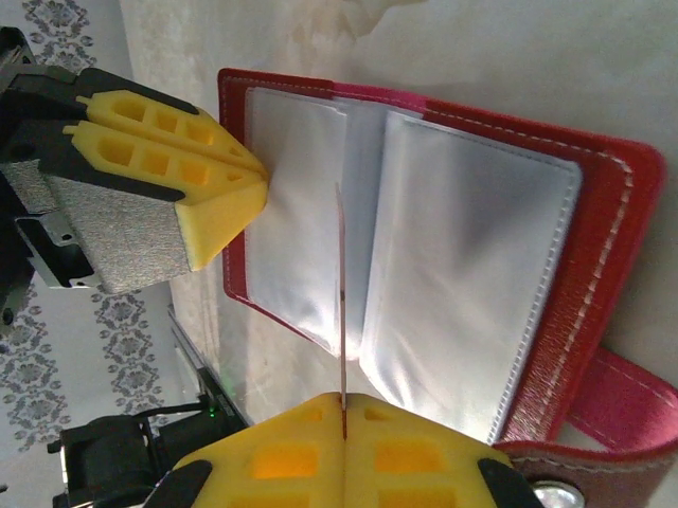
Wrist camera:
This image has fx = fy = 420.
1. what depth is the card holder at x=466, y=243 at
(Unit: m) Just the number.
0.105
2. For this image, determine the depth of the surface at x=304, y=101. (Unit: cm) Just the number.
13.8
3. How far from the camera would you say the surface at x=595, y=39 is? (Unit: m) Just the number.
0.077
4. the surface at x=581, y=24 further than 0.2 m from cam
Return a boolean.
false
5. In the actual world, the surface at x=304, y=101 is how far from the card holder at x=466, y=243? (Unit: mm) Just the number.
73
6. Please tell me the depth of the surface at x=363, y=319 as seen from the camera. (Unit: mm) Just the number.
154
